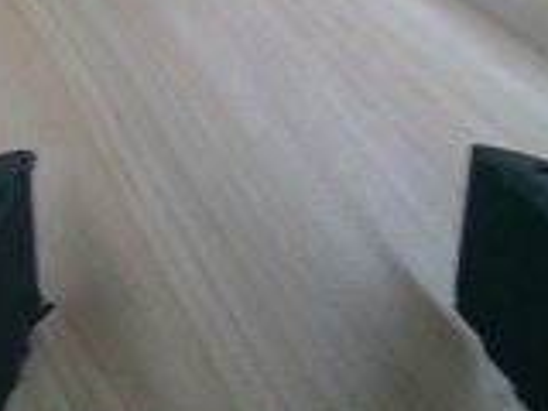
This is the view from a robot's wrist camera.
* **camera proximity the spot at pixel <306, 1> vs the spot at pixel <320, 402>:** The spot at pixel <320, 402>
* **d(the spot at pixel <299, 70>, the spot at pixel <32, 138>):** 0.045 m
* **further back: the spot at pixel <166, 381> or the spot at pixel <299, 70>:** The spot at pixel <299, 70>
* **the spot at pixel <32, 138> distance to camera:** 0.113 m
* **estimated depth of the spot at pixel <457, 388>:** 0.105 m
